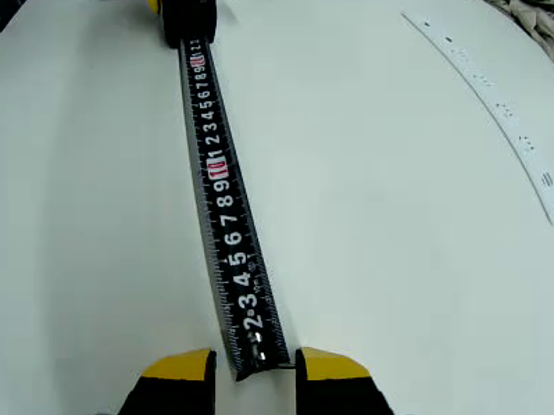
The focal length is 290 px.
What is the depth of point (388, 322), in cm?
13.5
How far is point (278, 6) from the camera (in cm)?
25.3
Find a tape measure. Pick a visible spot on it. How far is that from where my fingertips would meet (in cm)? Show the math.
Where the fingertips would meet: at (266, 346), depth ≈ 12.5 cm
Tape measure: at (239, 275), depth ≈ 12.9 cm
Forward = object depth − fingertip depth = 12.9 − 12.5 = 0.4 cm
Right of the fingertips ≈ -1.2 cm
Down from the fingertips ≈ -3.4 cm
Distance = √(forward² + right² + down²) = √(0.4² + (-1.2)² + (-3.4)²) = 3.6 cm
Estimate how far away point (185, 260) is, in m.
0.14
